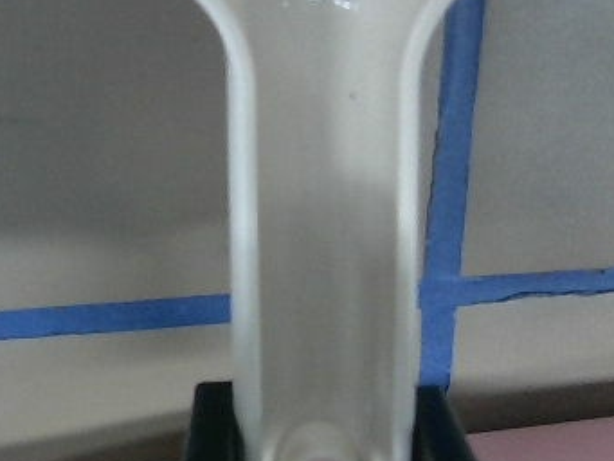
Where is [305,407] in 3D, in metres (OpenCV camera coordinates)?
(0.000, 0.031, 0.147)

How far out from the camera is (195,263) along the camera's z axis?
0.22 m

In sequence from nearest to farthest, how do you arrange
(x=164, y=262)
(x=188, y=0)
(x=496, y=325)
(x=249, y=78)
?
(x=249, y=78) → (x=188, y=0) → (x=164, y=262) → (x=496, y=325)

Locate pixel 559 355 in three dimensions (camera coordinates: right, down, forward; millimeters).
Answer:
(73, 36, 245)

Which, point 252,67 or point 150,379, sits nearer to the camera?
point 252,67

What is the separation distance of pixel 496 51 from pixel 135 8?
88mm

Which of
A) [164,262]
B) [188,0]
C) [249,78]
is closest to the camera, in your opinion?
[249,78]

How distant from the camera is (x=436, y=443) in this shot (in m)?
0.13

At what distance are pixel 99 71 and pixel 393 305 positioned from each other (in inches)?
3.82

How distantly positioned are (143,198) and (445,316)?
90 mm

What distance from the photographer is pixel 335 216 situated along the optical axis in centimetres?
14.5

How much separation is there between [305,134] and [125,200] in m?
0.08

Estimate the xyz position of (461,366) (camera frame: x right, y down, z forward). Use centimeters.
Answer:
(4.4, 3.9, 24.1)

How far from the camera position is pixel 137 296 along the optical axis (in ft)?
0.72

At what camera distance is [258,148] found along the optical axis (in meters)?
0.14

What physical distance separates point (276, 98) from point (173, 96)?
0.218ft

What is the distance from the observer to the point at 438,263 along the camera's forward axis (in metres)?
0.23

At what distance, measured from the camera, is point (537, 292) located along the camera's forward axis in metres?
0.24

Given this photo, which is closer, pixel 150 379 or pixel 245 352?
pixel 245 352

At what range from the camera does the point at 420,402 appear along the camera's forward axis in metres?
0.14

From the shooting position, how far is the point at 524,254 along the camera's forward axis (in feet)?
0.76

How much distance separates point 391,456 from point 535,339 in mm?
111

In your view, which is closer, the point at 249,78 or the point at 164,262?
the point at 249,78
